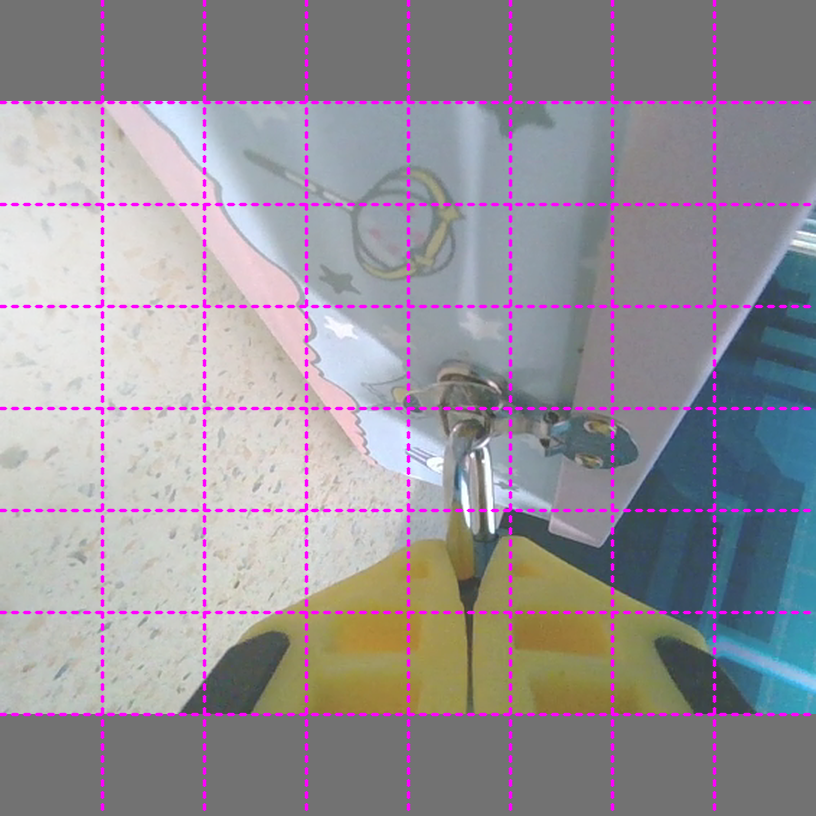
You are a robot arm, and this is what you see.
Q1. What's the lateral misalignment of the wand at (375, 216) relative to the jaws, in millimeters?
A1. 11 millimeters left

